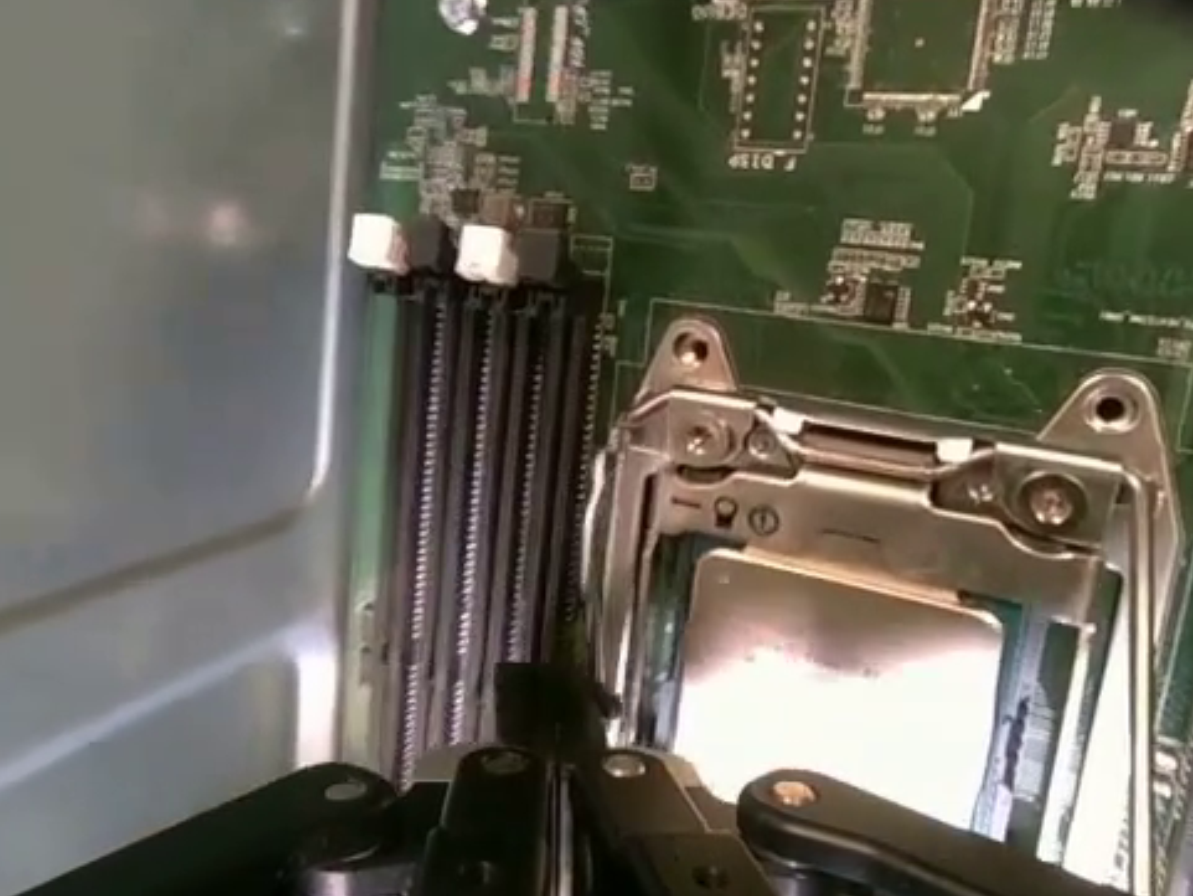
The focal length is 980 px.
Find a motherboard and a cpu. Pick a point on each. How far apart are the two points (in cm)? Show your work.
Motherboard: at (963, 286), depth: about 13.2 cm
Cpu: at (837, 663), depth: about 13.9 cm
Gap across the image: about 5.5 cm
Depth gap = 13.9 - 13.2 = 0.7 cm
Straight-line distance = sqrt(gap across the image^2 + depth gap^2) = sqrt(5.5^2 + 0.7^2) = 5.5 cm
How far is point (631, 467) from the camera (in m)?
0.156
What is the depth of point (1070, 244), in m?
0.125
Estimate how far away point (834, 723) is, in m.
0.140
